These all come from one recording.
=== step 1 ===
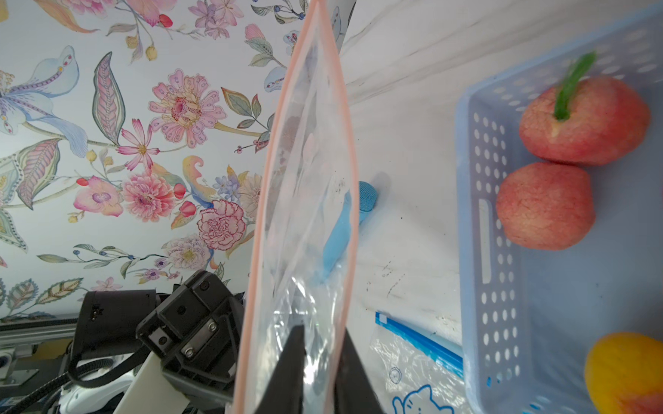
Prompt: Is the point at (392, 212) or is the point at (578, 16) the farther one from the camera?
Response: The point at (392, 212)

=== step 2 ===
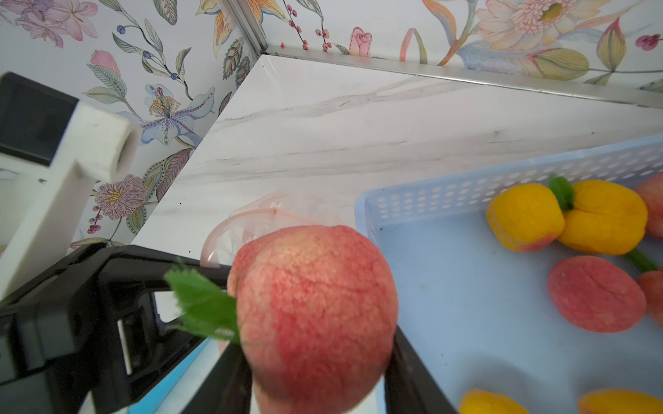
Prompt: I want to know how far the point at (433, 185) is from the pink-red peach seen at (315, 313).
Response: 22.7cm

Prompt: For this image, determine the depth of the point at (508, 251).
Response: 29.3cm

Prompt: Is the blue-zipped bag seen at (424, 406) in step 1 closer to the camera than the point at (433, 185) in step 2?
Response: No

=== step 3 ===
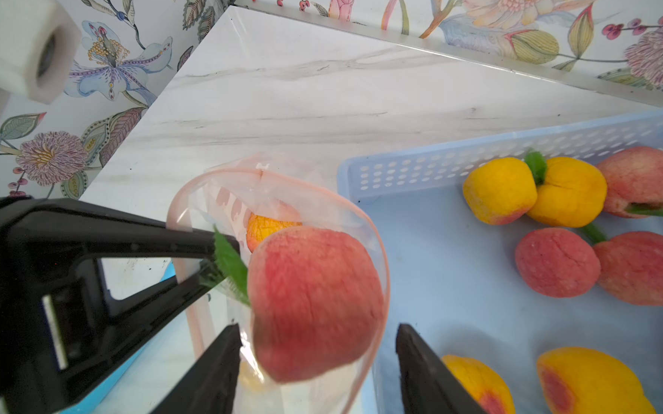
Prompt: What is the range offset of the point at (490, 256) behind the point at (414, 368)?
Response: 21.0cm

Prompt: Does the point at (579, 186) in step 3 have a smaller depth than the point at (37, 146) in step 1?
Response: Yes

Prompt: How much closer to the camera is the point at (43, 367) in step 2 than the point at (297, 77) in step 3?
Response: 33.2cm

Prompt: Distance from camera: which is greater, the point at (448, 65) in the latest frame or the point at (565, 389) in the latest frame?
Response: The point at (448, 65) in the latest frame

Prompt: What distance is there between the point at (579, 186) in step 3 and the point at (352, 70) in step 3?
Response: 31.3cm

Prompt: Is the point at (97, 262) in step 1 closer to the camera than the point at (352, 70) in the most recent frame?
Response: No

